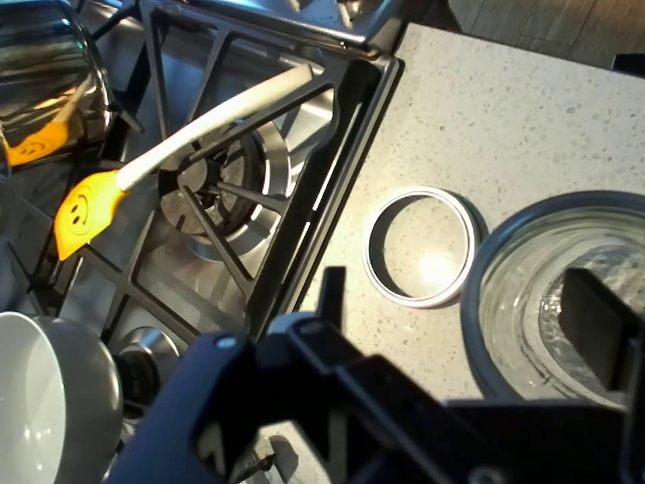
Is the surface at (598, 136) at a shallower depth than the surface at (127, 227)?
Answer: Yes
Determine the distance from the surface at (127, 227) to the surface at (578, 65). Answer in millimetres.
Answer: About 419 mm
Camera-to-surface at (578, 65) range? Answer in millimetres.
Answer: About 313 mm
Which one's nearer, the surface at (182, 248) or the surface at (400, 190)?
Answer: The surface at (400, 190)
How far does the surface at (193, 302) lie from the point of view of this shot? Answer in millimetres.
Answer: About 518 mm
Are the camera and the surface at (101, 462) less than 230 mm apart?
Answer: No
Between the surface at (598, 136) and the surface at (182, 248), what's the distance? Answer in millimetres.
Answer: About 408 mm
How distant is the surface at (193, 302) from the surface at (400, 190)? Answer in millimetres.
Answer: About 268 mm
